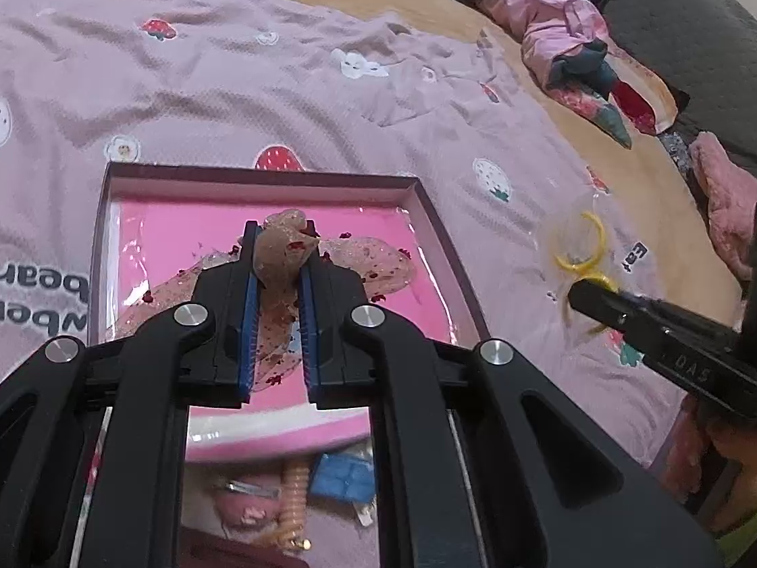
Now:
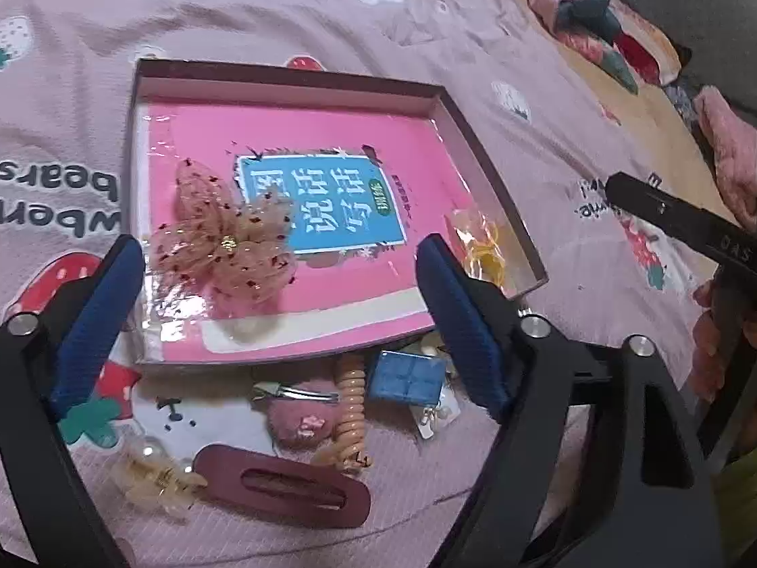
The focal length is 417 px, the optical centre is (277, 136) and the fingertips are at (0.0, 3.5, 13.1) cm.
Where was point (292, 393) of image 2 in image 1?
[237, 487]
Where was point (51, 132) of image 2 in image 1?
[27, 232]
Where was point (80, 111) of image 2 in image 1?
[54, 209]
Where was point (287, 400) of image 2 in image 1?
[232, 493]
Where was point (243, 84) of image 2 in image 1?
[211, 184]
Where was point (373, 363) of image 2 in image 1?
[315, 465]
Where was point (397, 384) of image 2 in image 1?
[336, 484]
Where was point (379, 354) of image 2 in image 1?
[321, 458]
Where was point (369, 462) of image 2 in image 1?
[307, 545]
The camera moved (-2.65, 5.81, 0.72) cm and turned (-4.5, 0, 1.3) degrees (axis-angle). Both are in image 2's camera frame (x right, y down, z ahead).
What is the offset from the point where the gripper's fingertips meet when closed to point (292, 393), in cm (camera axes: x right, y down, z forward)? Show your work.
Match in image 1: (237, 487)
Lens distortion: too large to triangulate
Depth by eye ≈ 18.9 cm
Right of the camera ≈ 0.8 cm
Down from the camera ≈ 13.6 cm
From the fingertips = (right, down, depth) − fingertips = (0.8, 13.6, 18.9) − (0.0, 3.5, 13.1) = (0.8, 10.1, 5.8) cm
Would the fingertips close on that exact spot? no
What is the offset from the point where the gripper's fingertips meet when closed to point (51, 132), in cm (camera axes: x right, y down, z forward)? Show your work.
Match in image 1: (27, 232)
Lens distortion: too large to triangulate
Depth by eye ≈ 26.8 cm
Right of the camera ≈ -16.2 cm
Down from the camera ≈ -0.3 cm
From the fingertips = (right, down, depth) − fingertips = (-16.2, -0.3, 26.8) − (0.0, 3.5, 13.1) = (-16.2, -3.8, 13.7) cm
Would the fingertips close on that exact spot? no
